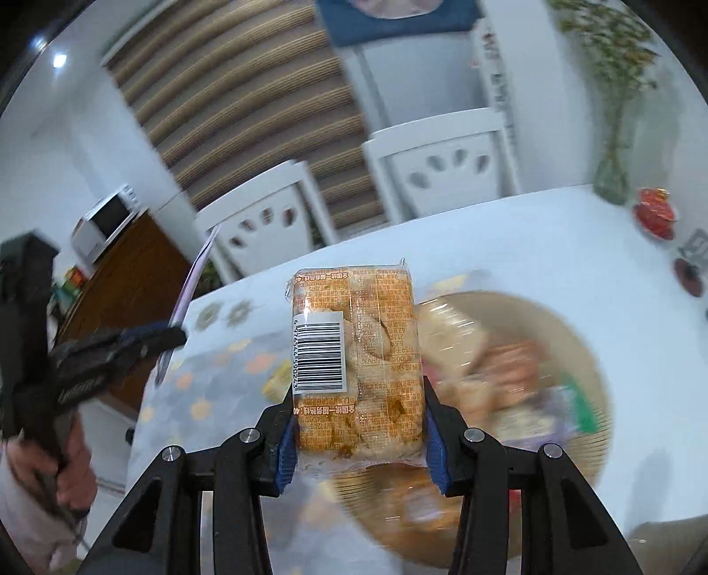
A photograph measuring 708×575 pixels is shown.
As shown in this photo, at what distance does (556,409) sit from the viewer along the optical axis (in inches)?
6.83

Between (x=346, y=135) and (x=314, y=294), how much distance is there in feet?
5.357

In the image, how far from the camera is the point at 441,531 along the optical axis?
15.3 cm

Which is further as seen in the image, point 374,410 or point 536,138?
point 536,138

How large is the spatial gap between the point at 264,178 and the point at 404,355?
0.667 metres

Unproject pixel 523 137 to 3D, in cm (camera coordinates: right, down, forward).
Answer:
(45.0, -45.8, 50.8)

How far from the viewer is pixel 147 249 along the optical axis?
127.7 centimetres

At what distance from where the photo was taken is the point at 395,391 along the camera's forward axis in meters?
0.089

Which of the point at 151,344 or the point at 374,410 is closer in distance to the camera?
the point at 374,410

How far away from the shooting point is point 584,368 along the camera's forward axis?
179 mm

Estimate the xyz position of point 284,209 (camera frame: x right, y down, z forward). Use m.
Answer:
(-0.186, -0.264, 0.666)

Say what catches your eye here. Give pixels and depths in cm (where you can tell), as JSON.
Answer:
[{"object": "round woven wicker basket", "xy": [566, 349], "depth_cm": 20.3}, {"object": "light sleeve", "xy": [33, 519]}, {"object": "white barcode label", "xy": [321, 353], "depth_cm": 9.3}]

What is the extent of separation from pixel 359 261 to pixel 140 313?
136.4 centimetres

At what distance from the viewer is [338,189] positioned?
5.236ft

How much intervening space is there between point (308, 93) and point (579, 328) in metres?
1.617

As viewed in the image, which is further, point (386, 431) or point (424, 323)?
point (424, 323)

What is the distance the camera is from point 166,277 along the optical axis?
55.80 inches

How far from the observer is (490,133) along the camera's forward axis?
503mm
